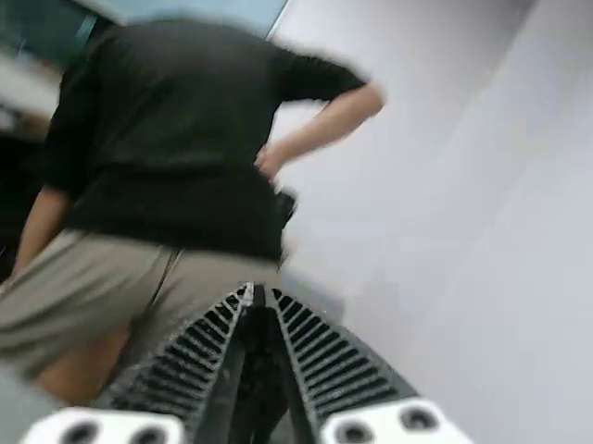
Operator: How much distance lies between the surface at (442,254) and the surface at (505,261), point to point?
[A] 0.81 m
[B] 0.44 m
[C] 0.23 m
[D] 1.51 m
Robot: [C] 0.23 m
Operator: Which is farther away in this picture, the surface at (406,164) or the surface at (505,261)?
[A] the surface at (406,164)
[B] the surface at (505,261)
Robot: [A] the surface at (406,164)
Operator: which one is more distant the surface at (321,288) or the surface at (573,191)
[A] the surface at (321,288)
[B] the surface at (573,191)
Robot: [A] the surface at (321,288)
Operator: I'm trying to figure out if the surface at (392,103) or the surface at (442,254) is closer to the camera. Which?
[A] the surface at (442,254)
[B] the surface at (392,103)
Robot: [A] the surface at (442,254)
Operator: In this picture, how far from the camera is the surface at (415,99)?
[A] 1.01 m
[B] 2.84 m
[C] 1.69 m
Robot: [C] 1.69 m
Operator: how far the surface at (321,288) from the surface at (392,103)
[A] 0.54 m
[B] 0.25 m
[C] 0.37 m
[D] 0.80 m
Robot: [D] 0.80 m
Operator: What's the distance between the surface at (573,191) and the surface at (406,164)?
[A] 1.45 m
[B] 0.68 m
Robot: [B] 0.68 m
